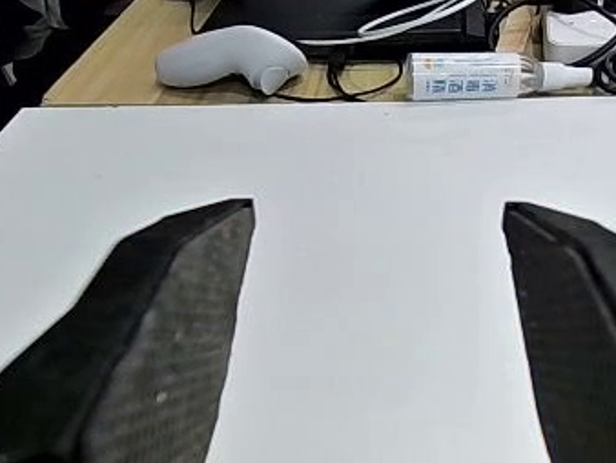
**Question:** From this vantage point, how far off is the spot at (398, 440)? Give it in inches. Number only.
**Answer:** 9.5

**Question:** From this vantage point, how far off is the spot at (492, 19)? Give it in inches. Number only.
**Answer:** 18.9

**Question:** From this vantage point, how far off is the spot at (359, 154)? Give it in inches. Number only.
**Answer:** 15.2

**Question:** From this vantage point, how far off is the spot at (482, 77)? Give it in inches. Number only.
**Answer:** 15.6

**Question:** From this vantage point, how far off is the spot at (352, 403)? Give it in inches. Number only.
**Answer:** 10.1

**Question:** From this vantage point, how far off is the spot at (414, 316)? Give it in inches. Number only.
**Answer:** 11.2

